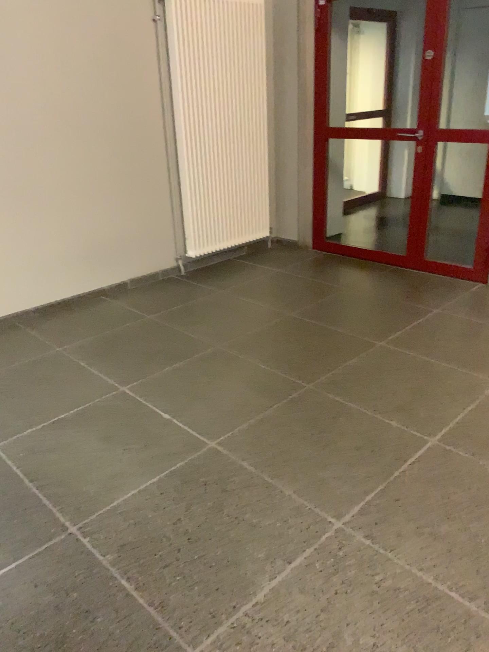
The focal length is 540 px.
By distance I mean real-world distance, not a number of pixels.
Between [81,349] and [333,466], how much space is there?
1.82 metres

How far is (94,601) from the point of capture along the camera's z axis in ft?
5.50

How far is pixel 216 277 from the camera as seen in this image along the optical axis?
451 cm

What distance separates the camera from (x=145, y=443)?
2426 mm

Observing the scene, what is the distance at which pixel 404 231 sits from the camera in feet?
15.8

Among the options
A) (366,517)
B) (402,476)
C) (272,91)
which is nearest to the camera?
(366,517)

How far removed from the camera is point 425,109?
3992mm

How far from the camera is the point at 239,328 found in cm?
354

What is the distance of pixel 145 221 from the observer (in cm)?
437

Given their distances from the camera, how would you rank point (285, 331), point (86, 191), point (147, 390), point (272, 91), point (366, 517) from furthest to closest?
point (272, 91)
point (86, 191)
point (285, 331)
point (147, 390)
point (366, 517)

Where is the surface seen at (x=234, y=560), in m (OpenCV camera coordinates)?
(-0.03, 0.81, 1.80)

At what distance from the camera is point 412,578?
1704 millimetres

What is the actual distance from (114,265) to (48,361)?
4.21 ft

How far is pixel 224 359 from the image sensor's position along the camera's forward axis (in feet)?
10.3

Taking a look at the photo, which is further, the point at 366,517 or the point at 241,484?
the point at 241,484

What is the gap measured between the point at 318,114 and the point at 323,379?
2.77m

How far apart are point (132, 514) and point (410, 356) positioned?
1807mm

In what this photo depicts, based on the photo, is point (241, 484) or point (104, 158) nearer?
point (241, 484)

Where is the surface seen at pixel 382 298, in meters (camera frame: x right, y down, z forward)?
(1.01, -0.15, 3.93)

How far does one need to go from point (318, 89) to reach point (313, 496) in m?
3.64

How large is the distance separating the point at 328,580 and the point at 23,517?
1145 mm

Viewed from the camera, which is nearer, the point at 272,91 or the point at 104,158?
the point at 104,158

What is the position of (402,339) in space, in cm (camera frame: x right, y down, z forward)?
(97, 12, 329)
